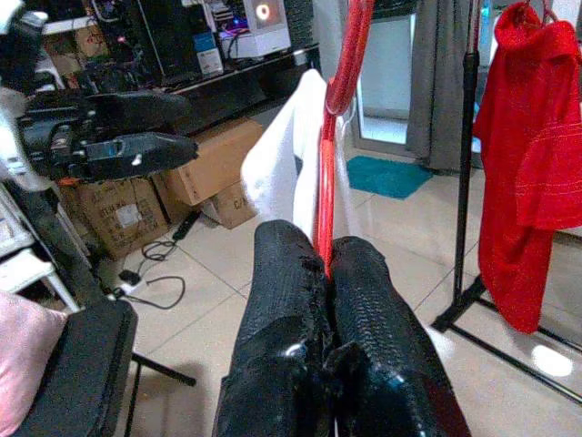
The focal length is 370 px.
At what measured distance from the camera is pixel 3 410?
612 mm

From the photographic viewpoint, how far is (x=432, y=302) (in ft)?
3.62

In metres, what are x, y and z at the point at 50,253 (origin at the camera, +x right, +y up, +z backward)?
(-0.884, -0.140, -1.328)

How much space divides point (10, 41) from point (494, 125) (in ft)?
2.71

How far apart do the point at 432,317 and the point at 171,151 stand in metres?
1.02

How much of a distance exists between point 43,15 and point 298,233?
22.7cm

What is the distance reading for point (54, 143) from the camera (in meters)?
0.23

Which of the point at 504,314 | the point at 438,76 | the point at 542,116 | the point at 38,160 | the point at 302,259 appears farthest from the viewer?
the point at 438,76

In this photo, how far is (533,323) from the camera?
0.80 m

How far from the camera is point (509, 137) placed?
0.70 meters

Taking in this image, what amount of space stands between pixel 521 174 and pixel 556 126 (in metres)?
0.10

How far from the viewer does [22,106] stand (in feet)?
0.78

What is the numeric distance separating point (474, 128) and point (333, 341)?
2.952 ft

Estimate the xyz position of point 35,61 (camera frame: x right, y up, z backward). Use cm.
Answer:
(-15.2, 9.2, -21.5)

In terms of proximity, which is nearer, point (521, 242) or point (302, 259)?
point (302, 259)

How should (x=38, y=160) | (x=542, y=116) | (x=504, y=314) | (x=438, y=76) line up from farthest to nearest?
(x=438, y=76) → (x=504, y=314) → (x=542, y=116) → (x=38, y=160)

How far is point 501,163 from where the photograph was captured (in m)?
0.76

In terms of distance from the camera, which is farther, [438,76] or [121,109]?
[438,76]

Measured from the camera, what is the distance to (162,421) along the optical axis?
0.99m

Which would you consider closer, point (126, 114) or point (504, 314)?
point (126, 114)

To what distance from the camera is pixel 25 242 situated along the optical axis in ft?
4.51

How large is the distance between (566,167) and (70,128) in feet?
2.14

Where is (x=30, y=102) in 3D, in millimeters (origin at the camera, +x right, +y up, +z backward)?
(-178, 77, -246)
